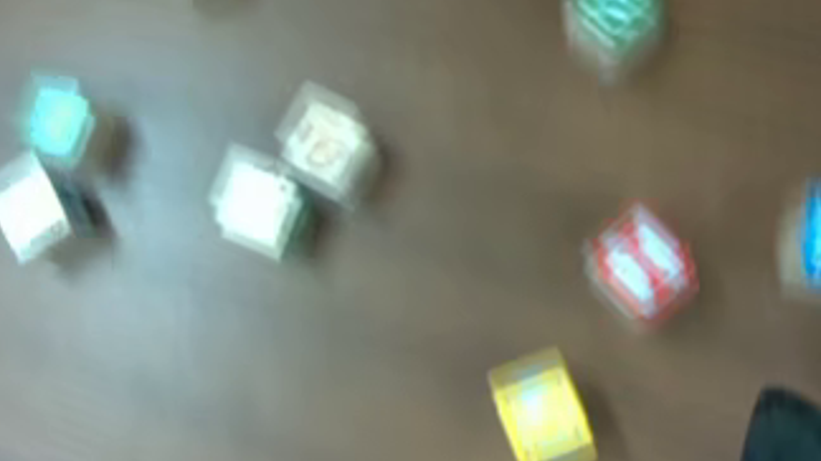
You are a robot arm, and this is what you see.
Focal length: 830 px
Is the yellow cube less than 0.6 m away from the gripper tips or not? yes
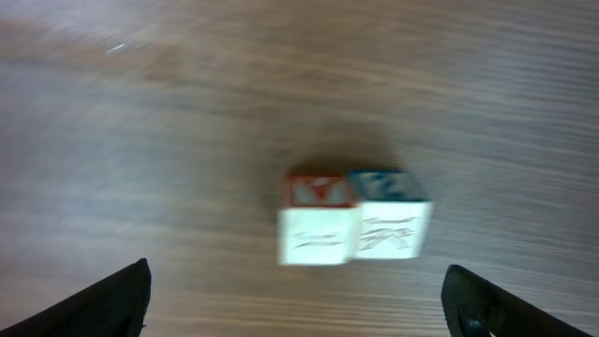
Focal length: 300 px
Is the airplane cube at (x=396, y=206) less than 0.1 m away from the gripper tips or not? yes
